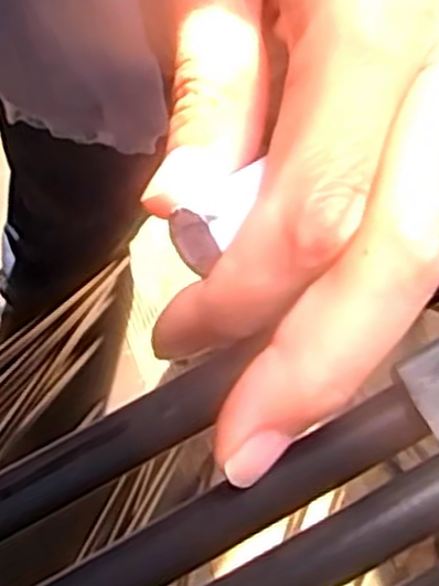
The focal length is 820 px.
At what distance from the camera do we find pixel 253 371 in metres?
0.132

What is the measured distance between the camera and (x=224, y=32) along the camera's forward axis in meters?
0.148

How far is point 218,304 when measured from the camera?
5.29 inches

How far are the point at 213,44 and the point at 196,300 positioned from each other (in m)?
0.049

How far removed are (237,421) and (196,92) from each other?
0.195 feet

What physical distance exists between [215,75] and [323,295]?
4.8 centimetres

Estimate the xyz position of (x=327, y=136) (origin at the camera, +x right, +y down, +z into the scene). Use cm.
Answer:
(1.7, -2.5, 12.6)

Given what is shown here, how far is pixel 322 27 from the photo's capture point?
0.416ft

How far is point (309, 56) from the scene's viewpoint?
0.128 meters

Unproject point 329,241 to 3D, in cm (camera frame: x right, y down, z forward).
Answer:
(1.7, -0.8, 12.7)

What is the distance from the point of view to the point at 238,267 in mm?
131

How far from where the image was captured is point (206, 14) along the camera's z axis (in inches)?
5.85

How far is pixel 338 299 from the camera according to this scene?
0.415 ft

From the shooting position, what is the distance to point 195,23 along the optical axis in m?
0.150

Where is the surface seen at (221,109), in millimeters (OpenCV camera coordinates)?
(0, -33, 146)
